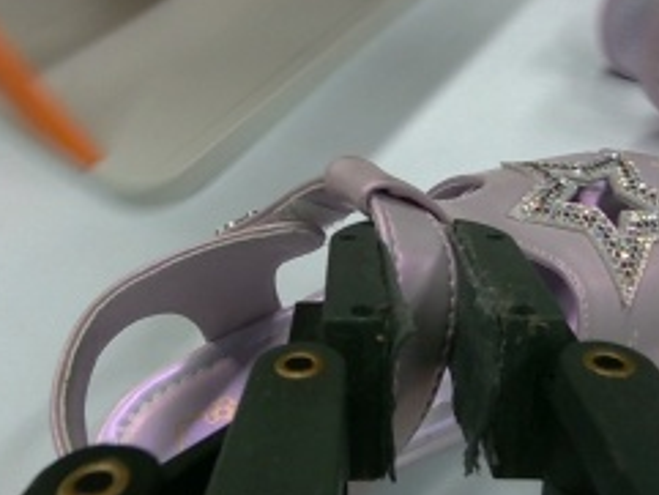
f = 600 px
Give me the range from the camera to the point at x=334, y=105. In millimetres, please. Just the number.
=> 251
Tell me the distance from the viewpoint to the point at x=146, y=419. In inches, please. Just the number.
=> 5.9
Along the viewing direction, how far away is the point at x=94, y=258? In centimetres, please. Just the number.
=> 21.3
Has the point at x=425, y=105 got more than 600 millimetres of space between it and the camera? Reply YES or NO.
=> NO.
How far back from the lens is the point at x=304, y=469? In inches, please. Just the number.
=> 2.2
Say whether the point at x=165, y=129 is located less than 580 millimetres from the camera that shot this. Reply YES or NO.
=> YES.
